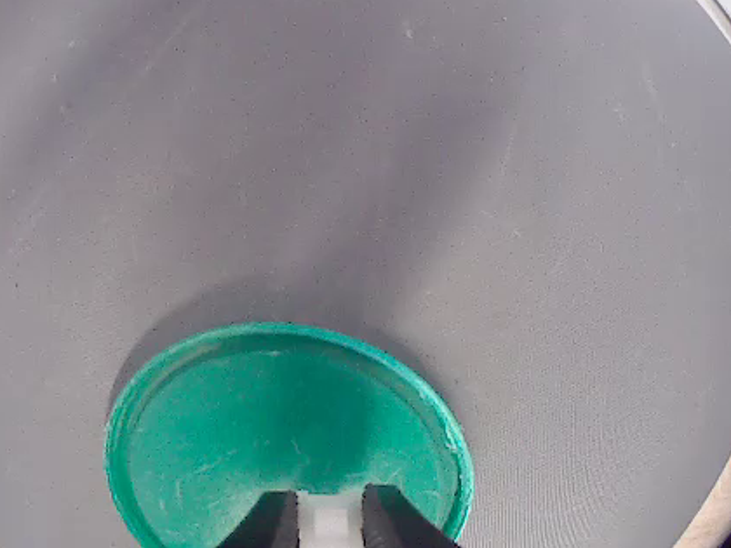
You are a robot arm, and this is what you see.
> How far off is the spot at 162,13 from whoever took this picture (inches)? A rough figure will do. Leave out the unit.
4
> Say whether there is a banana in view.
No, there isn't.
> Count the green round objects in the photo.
There is one green round object.
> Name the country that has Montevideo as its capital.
Uruguay.
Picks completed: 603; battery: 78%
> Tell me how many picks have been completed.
603 picks have been completed.
> I need the actual distance from the spot at 28,418 to the green lid @ 253,423, not the on-screen one. Use inches. A rough figure will do. Leave out the unit.
3
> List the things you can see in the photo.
I can see a green round lid or shallow dish, a grey surface, and part of the gripper at the bottom edge.
> distance from camera to the green lid @ 253,423 (inches)? A rough figure will do. Leave out the unit.
4
